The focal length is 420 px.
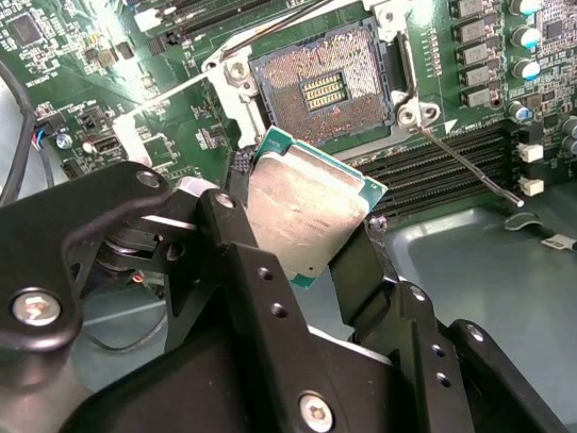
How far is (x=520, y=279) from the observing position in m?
0.201

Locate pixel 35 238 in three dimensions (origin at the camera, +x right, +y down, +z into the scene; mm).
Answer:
(-45, 4, 73)

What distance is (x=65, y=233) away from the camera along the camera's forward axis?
77 mm

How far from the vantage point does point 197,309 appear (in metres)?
0.099

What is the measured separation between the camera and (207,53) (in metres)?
0.196

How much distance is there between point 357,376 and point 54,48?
0.645 ft

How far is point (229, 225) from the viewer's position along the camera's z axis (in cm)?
10.7

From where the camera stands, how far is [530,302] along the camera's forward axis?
0.189 meters

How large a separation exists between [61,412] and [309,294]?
178 millimetres

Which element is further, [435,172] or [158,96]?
[435,172]

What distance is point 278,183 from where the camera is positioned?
0.472 ft

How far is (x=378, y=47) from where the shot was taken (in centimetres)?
19.5

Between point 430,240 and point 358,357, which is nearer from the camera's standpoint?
point 358,357

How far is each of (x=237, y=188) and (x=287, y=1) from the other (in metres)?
0.099

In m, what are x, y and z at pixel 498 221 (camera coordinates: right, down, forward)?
(0.115, 0.003, 0.235)

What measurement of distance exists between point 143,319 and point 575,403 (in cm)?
21.9

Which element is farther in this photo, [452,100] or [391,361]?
[452,100]

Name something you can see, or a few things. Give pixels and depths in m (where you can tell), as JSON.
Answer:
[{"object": "thin wire lever", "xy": [474, 167]}, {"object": "cpu", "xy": [309, 215], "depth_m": 0.148}]
